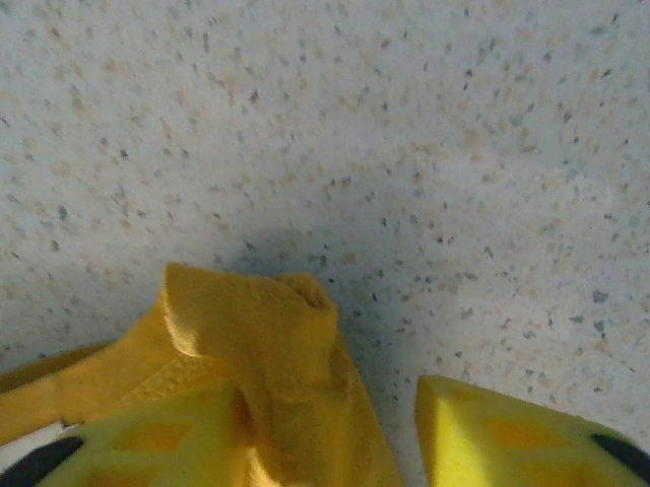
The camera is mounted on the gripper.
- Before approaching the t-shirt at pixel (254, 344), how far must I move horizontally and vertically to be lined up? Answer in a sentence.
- The offset is 1.8 cm left and 1.2 cm up.
